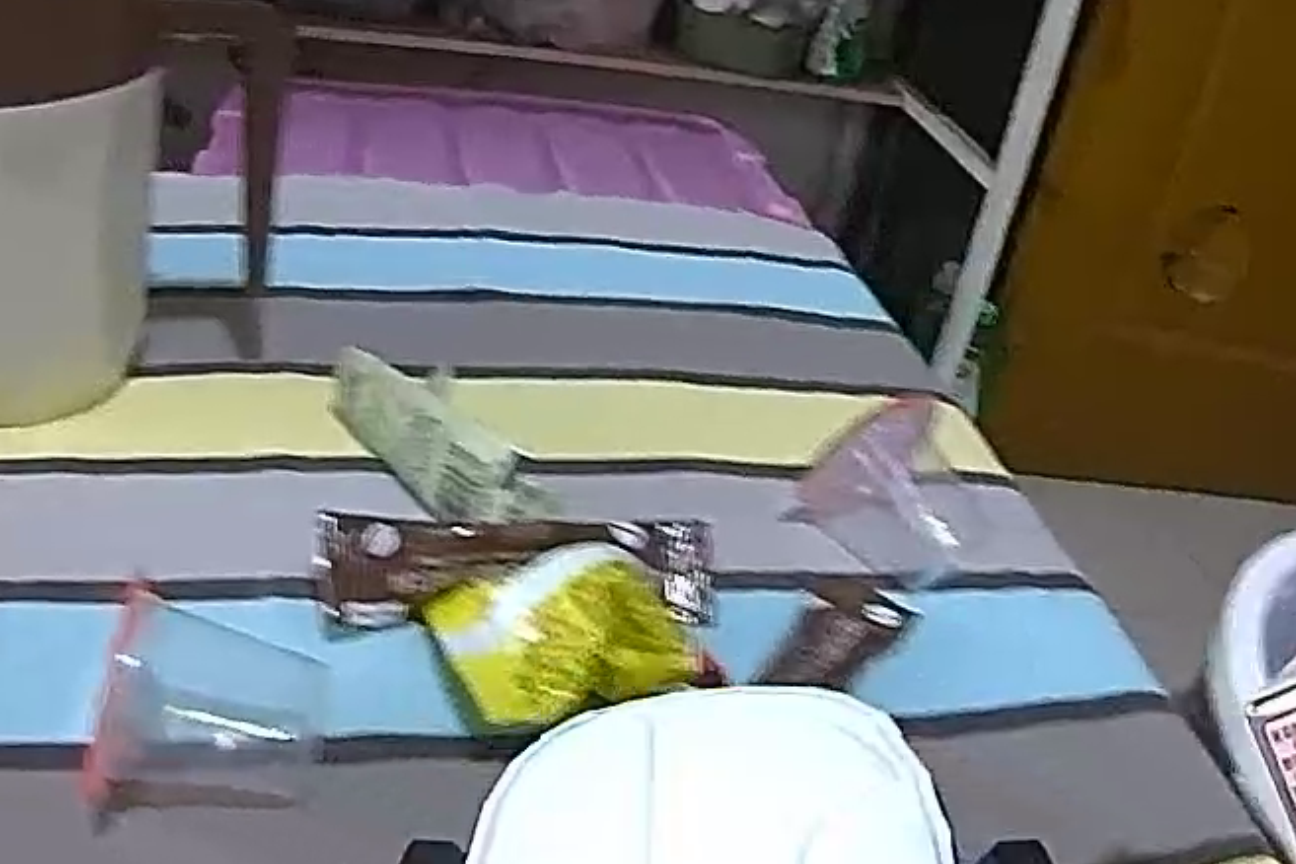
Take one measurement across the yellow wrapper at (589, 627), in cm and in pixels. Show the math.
True size: about 4.7 cm
Opposite edges: (454, 673), (663, 603)
Apparent size = sqrt((663 - 454)^2 + (673 - 603)^2) = 220 px
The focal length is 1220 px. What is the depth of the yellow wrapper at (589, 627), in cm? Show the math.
Depth = focal length * true size / apparent size = 1220 * 4.7 / 220 = 26.1 cm
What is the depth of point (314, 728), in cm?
24.0
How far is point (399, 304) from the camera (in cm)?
39.2
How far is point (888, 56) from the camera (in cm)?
131.9
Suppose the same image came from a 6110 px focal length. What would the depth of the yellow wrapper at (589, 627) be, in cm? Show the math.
Depth = focal length * true size / apparent size = 6110 * 4.7 / 220 = 130.5 cm
